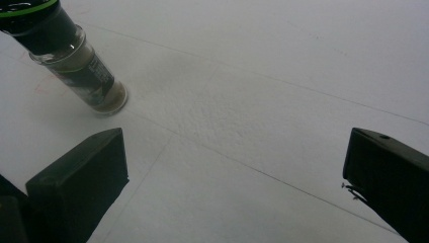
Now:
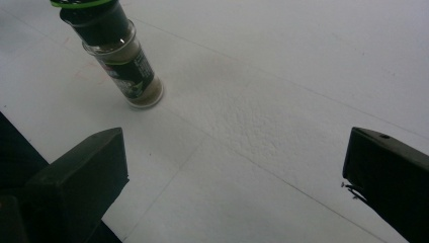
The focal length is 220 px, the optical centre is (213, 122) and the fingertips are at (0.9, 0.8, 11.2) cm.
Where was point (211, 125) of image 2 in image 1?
[178, 122]
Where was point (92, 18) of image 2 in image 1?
[33, 26]
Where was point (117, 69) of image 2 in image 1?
[72, 76]
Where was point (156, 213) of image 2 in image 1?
[129, 217]
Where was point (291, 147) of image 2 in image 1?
[257, 134]
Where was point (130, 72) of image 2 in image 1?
[86, 79]
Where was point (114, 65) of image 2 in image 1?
[68, 72]
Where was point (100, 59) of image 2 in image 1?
[51, 68]
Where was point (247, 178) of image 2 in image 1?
[216, 170]
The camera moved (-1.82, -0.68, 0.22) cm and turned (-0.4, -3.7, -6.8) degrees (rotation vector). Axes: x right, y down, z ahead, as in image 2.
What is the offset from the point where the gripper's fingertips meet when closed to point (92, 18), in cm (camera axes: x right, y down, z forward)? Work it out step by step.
In image 1: (33, 26)
Lens distortion: small
Corrected for the turn = (33, 26) rotated by (0.4, 3.7, 6.8) degrees = (67, 10)
Parallax in x = 67 - 92 = -25 px
Pixels from centre = 67 - 213 = -146 px
Depth = (focal length * move right - pixels from centre * move ahead) / parallax = (220 * (-1.82) - (-146) * 0.22) / (-25) = (-400.4 - (-32.12)) / (-25) = -368.28 / (-25) = 14.7 cm
Right of the camera = (x - centre x) * depth / focal length = (92 - 213) * 14.7 / 220 = -8.1 cm
Down from the camera = (y - centre y) * depth / focal length = (18 - 122) * 14.7 / 220 = -6.9 cm
Offset = (right, down, depth) - fingertips = (-8.1, -6.9, 14.7) - (0.9, 0.8, 11.2) = (-9.0, -7.7, 3.5) cm
Would closing now pinch that exact spot? no
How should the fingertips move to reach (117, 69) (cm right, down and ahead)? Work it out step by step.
In image 1: (72, 76)
Lens distortion: small
Corrected for the turn = (72, 76) rotated by (0.4, 3.7, 6.8) degrees = (97, 61)
Parallax in x = 97 - 117 = -20 px
Pixels from centre = 97 - 213 = -116 px
Depth = (focal length * move right - pixels from centre * move ahead) / parallax = (220 * (-1.82) - (-116) * 0.22) / (-20) = (-400.4 - (-25.52)) / (-20) = -374.88 / (-20) = 18.7 cm
Right of the camera = (x - centre x) * depth / focal length = (117 - 213) * 18.7 / 220 = -8.2 cm
Down from the camera = (y - centre y) * depth / focal length = (69 - 122) * 18.7 / 220 = -4.5 cm
Offset = (right, down, depth) - fingertips = (-8.2, -4.5, 18.7) - (0.9, 0.8, 11.2) = (-9.1, -5.3, 7.5) cm
Would closing now pinch that exact spot? no
